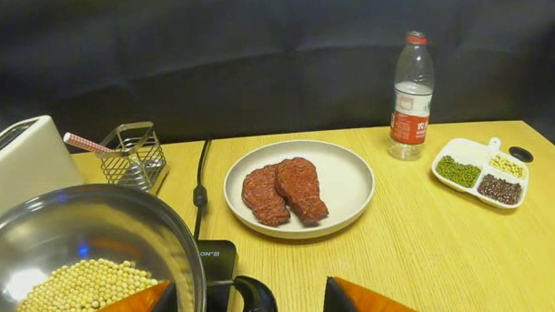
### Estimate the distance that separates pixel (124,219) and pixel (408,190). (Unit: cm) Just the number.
36.4

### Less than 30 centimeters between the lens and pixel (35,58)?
no

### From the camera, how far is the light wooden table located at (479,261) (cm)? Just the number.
25.9

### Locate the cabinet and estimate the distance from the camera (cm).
can't see any cabinet

